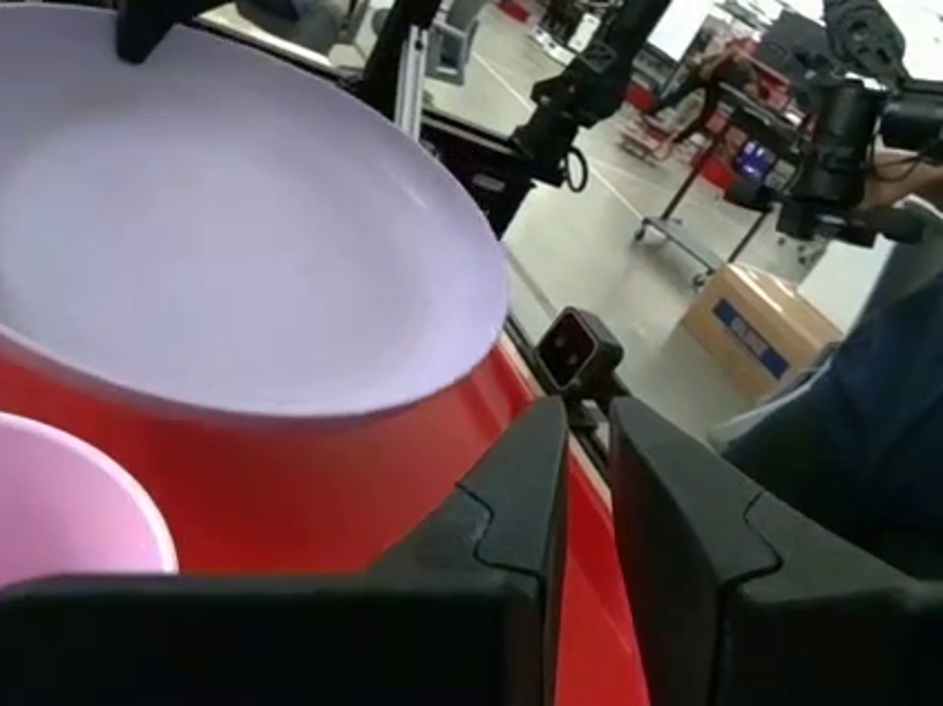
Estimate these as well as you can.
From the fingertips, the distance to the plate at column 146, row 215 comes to twenty-seven centimetres.
